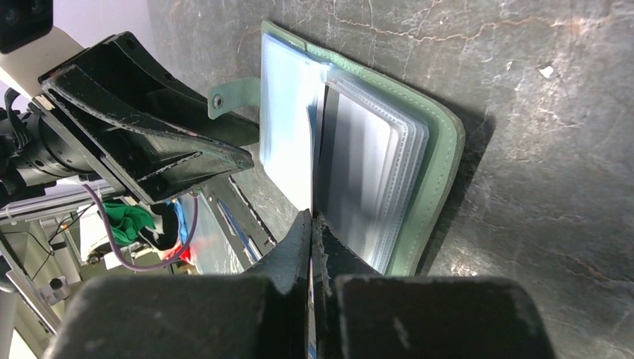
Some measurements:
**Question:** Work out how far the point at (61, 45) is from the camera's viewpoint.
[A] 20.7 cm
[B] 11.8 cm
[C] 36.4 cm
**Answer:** [A] 20.7 cm

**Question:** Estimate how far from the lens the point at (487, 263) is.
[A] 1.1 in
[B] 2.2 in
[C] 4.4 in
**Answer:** [C] 4.4 in

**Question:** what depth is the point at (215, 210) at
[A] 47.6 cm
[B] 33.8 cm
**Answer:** [A] 47.6 cm

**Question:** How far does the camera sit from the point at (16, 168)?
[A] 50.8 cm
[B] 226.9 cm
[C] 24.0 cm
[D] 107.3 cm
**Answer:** [C] 24.0 cm

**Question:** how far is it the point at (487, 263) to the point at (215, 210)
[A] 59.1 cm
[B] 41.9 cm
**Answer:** [B] 41.9 cm

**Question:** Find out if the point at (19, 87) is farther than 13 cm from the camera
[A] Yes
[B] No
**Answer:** [A] Yes

